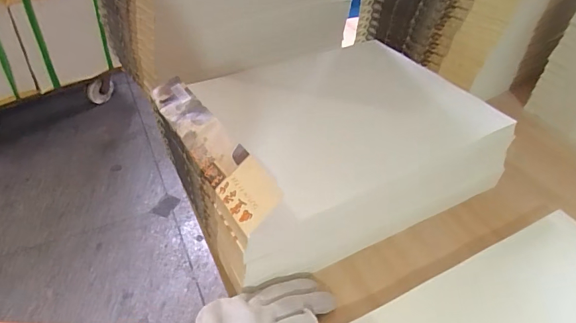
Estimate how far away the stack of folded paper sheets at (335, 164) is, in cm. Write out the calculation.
Endpoints: (237, 247), (510, 118)
True span ≈ 38.4 cm
Apparent span = sqrt((510 - 237)^2 + (247 - 118)^2) = 302 px
Focal length ≈ 400 px
Depth = focal length * true span / apparent span = 400 * 38.4 / 302 = 50.9 cm
